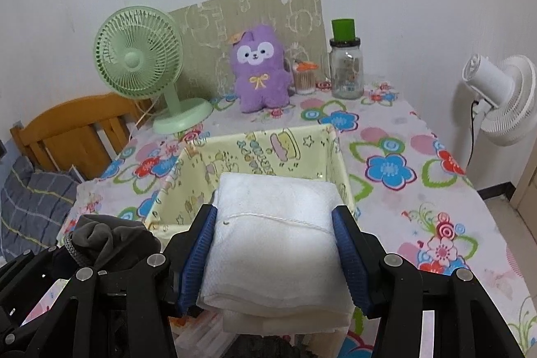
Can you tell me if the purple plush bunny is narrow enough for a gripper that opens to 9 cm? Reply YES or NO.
NO.
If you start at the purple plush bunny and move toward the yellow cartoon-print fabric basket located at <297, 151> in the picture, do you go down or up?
Down.
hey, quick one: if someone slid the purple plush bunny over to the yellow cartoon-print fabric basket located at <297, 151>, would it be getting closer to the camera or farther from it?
Closer.
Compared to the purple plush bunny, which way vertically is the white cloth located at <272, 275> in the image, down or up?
Down.
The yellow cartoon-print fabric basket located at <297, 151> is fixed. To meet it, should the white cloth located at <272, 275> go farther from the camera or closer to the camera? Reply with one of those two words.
Farther.
